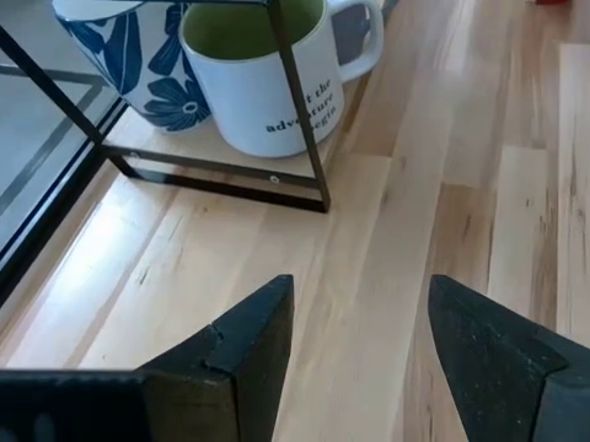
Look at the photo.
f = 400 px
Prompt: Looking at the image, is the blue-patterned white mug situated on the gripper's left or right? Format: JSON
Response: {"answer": "left"}

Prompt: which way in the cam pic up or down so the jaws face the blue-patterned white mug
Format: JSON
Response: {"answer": "up"}

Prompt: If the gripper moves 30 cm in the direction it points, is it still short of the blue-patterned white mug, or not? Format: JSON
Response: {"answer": false}

